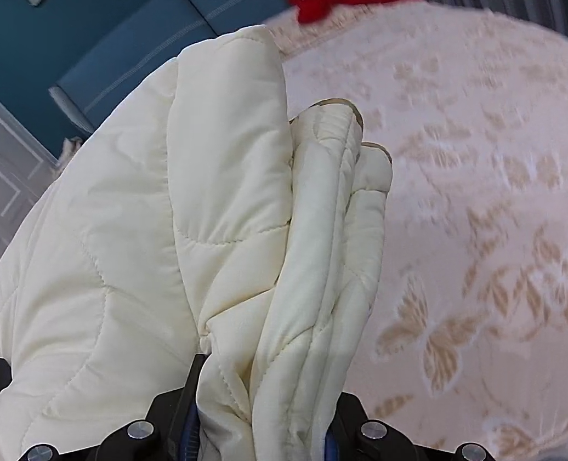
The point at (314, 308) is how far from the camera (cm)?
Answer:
~9.6 centimeters
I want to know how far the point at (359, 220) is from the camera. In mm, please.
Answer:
~122 millimeters
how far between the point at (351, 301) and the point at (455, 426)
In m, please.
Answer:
~0.239 meters
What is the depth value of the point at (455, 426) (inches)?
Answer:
~9.3 inches
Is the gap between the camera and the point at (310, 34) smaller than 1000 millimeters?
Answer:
no
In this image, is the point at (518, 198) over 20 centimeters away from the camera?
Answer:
yes
